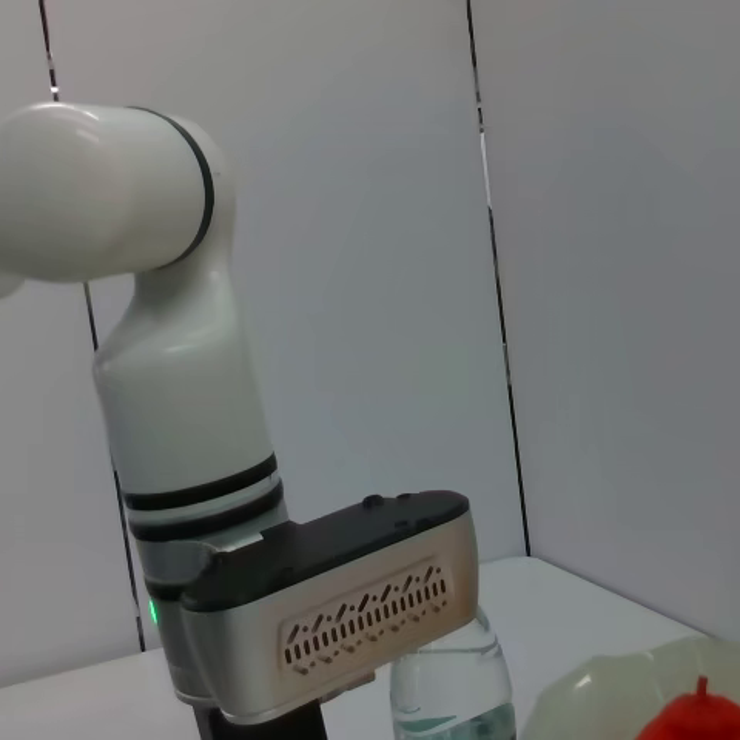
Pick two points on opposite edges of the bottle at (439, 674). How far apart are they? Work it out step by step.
Actual span ≈ 5.7 cm
Edge pixels: (390, 674), (507, 674)
Span in pixels = 507 - 390 = 117 px
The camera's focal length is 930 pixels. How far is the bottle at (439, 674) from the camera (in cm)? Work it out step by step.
Distance from the camera = focal length · actual span / span in pixels = 930 · 5.7 / 117 = 45.3 cm
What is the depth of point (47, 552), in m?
0.834
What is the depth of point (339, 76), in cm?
90.7
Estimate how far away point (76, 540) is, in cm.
84.2
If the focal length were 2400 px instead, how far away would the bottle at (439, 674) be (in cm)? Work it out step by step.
Distance from the camera = focal length · actual span / span in pixels = 2400 · 5.7 / 117 = 116.9 cm
